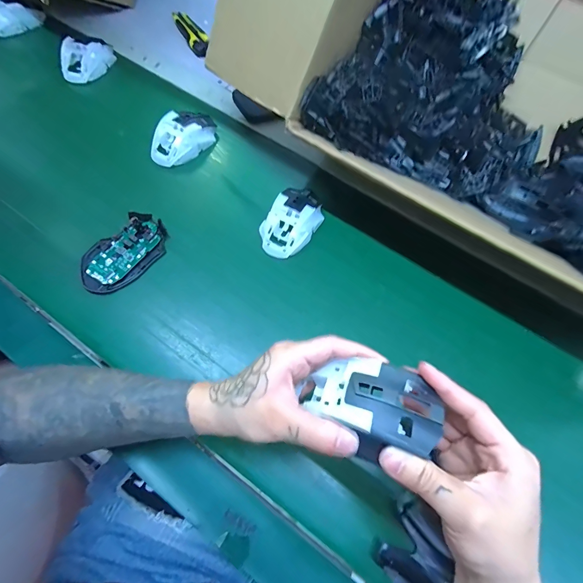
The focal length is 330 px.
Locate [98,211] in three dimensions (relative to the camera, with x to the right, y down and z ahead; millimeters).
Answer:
(-796, -329, 1360)

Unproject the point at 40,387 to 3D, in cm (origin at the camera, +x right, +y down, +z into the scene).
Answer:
(-20.6, 7.9, 27.1)

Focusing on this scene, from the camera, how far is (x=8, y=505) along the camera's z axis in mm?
424

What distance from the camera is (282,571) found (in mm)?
296

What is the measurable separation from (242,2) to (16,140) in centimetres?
88.7

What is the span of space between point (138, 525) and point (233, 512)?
17.3cm

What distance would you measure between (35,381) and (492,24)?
60.7 cm

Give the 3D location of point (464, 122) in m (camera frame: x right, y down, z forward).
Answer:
(0.228, -0.223, 0.436)

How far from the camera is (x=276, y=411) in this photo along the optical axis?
0.23 metres

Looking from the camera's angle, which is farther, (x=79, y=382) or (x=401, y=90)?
(x=401, y=90)

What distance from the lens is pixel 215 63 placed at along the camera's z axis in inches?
19.11

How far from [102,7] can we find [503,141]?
77.7 centimetres

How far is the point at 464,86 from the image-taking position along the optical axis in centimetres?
41.3

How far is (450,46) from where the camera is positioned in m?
0.40

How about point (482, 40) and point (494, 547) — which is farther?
point (482, 40)

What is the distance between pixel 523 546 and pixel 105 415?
0.975ft

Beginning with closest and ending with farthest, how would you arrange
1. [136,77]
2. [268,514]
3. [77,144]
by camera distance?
[268,514] → [136,77] → [77,144]

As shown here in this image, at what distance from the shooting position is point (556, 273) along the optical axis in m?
0.39

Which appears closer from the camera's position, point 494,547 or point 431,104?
point 494,547

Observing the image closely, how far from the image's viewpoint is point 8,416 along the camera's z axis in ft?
0.84

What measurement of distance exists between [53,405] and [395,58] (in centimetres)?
50.1

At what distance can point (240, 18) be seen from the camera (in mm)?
468

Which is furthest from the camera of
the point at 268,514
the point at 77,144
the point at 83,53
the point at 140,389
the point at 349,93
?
the point at 77,144
